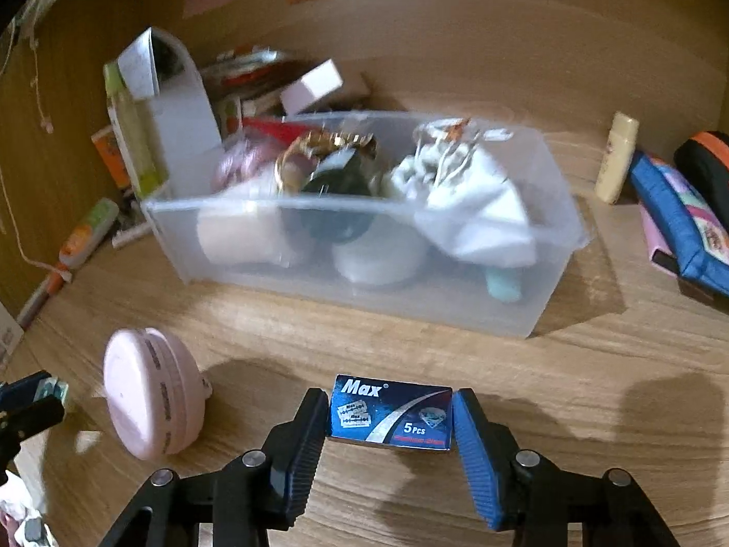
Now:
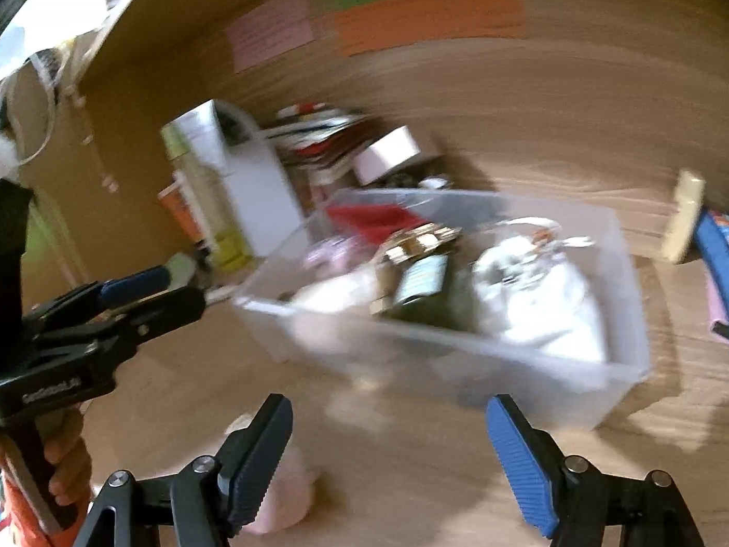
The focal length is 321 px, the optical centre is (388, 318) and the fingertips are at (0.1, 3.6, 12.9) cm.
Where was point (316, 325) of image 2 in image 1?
[218, 213]
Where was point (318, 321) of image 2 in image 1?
[220, 207]
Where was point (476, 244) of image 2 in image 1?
[396, 154]
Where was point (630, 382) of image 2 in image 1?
[565, 252]
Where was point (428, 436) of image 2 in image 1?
[339, 343]
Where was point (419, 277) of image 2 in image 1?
[328, 160]
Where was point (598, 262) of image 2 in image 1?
[528, 172]
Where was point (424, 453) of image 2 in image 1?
[334, 362]
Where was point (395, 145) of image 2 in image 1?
[322, 78]
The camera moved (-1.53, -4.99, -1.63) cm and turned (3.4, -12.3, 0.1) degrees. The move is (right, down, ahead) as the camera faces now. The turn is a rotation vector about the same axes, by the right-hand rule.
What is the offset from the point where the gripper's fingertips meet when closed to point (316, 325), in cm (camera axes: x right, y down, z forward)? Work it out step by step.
Match in image 1: (218, 213)
Lens distortion: too large to triangulate
Depth ≈ 18.8 cm
Right of the camera = (x - centre x) · depth / focal length = (316 - 388) · 18.8 / 321 = -4.2 cm
Down from the camera = (y - centre y) · depth / focal length = (325 - 318) · 18.8 / 321 = 0.4 cm
From the fingertips = (right, down, depth) - fingertips = (-4.2, 0.4, 18.8) - (0.1, 3.6, 12.9) = (-4.3, -3.2, 5.9) cm
Is that point where the fingertips would close? no
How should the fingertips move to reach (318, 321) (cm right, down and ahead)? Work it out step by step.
Match in image 1: (220, 207)
Lens distortion: too large to triangulate
Depth ≈ 18.3 cm
Right of the camera = (x - centre x) · depth / focal length = (318 - 388) · 18.3 / 321 = -4.0 cm
Down from the camera = (y - centre y) · depth / focal length = (321 - 318) · 18.3 / 321 = 0.2 cm
From the fingertips = (right, down, depth) - fingertips = (-4.0, 0.2, 18.3) - (0.1, 3.6, 12.9) = (-4.1, -3.4, 5.4) cm
Is that point where the fingertips would close? no
